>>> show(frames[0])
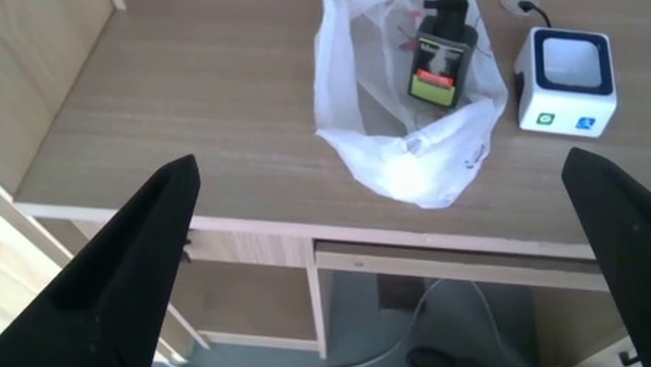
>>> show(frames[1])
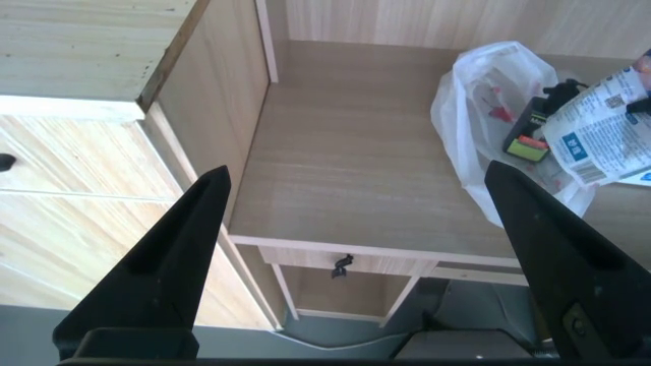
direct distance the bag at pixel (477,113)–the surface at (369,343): 76.6 centimeters.
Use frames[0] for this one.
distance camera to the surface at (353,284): 118.7 centimeters.
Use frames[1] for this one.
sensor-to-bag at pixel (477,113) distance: 59.2 centimeters.
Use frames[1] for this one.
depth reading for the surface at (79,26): 30.5 centimeters.
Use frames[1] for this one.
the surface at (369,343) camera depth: 104.0 centimeters.
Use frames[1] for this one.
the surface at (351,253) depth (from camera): 49.1 centimeters.
